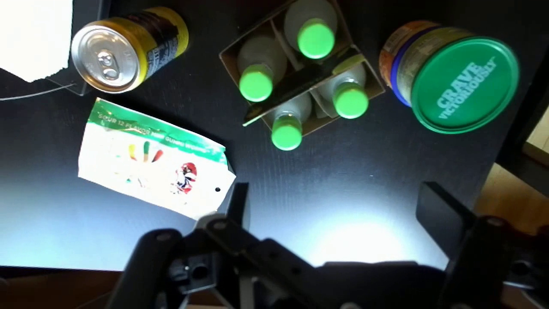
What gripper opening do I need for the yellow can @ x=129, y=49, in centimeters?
5.9 cm
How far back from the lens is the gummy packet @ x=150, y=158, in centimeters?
44.9 cm
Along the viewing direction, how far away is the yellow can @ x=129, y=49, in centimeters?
25.4 cm
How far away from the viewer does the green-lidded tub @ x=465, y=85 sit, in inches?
10.9 in
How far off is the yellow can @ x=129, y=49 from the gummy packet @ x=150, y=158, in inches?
8.8 in
